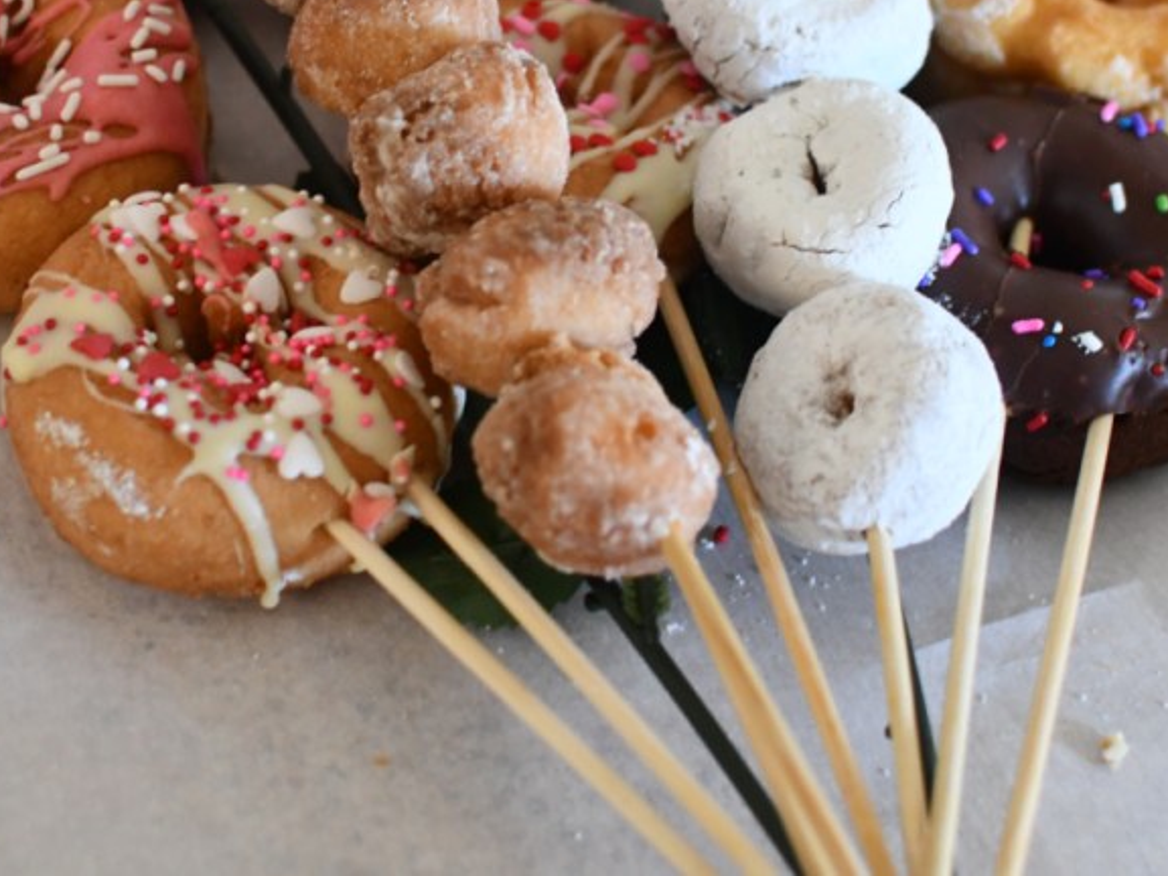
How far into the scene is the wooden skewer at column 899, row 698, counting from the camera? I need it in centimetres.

About 45.8 cm.

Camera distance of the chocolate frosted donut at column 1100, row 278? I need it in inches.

Approximately 20.2 in.

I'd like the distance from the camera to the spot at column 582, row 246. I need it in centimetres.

Somewhere near 45.8 cm.

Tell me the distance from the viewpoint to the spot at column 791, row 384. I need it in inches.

Roughly 18.8 in.

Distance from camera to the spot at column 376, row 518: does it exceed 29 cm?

yes

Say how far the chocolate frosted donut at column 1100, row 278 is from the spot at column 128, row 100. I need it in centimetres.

Somewhere around 18.8 cm.

